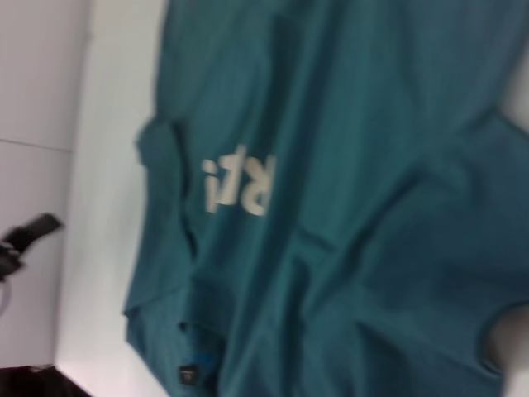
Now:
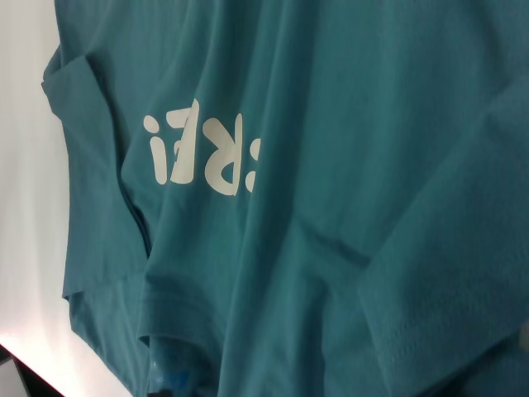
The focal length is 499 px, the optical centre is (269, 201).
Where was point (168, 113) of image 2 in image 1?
[220, 157]
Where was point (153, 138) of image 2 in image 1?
[207, 176]
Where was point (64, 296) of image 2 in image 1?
[124, 312]
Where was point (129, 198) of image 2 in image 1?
[185, 225]
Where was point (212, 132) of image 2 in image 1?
[251, 168]
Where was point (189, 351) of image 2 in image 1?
[215, 340]
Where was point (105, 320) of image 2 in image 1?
[154, 330]
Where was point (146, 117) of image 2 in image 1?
[204, 160]
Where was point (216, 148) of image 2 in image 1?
[253, 181]
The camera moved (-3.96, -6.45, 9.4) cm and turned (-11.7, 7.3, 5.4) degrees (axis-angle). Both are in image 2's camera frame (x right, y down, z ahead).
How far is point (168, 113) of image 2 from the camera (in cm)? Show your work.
In image 1: (220, 157)
Lens distortion: small
Without the rotation = (220, 157) rotated by (11.7, -7.3, -5.4) degrees = (142, 57)
Disparity in y = 57 − 113 = -56 px
Pixels from centre = 57 − 201 = -144 px
Depth = (focal length × move down − pixels from centre × move ahead) ÷ disparity = (499 × (-6.45) − (-144) × 9.4) ÷ (-56) = (-3218.55 − (-1353.6)) ÷ (-56) = -1864.95 ÷ (-56) = 33.3 cm
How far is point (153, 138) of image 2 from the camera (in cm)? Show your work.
In image 1: (207, 176)
Lens distortion: small
Without the rotation = (207, 176) rotated by (11.7, -7.3, -5.4) degrees = (131, 79)
Disparity in y = 79 − 138 = -59 px
Pixels from centre = 79 − 201 = -122 px
Depth = (focal length × move down − pixels from centre × move ahead) ÷ disparity = (499 × (-6.45) − (-122) × 9.4) ÷ (-59) = (-3218.55 − (-1146.8)) ÷ (-59) = -2071.75 ÷ (-59) = 35.1 cm
